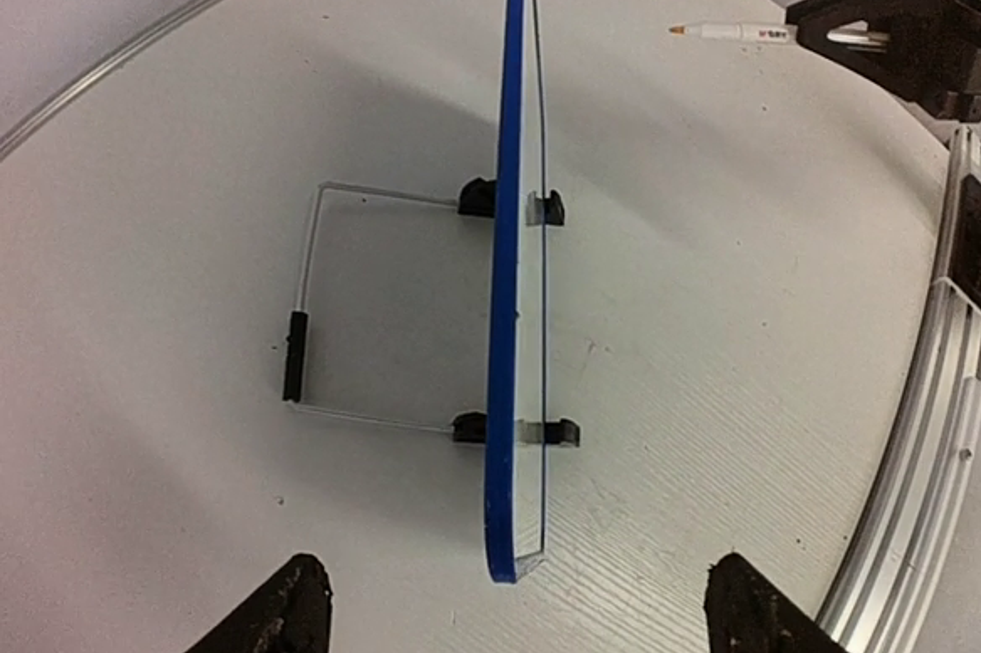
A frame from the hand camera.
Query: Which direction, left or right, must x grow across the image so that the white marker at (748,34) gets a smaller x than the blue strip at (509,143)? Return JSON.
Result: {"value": "left"}
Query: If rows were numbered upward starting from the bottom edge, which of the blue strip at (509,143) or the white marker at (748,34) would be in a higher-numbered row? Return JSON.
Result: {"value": "the white marker"}
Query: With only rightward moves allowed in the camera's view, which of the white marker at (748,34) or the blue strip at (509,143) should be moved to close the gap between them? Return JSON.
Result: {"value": "the blue strip"}
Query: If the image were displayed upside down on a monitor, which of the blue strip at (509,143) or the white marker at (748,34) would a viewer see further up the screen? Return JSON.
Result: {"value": "the blue strip"}
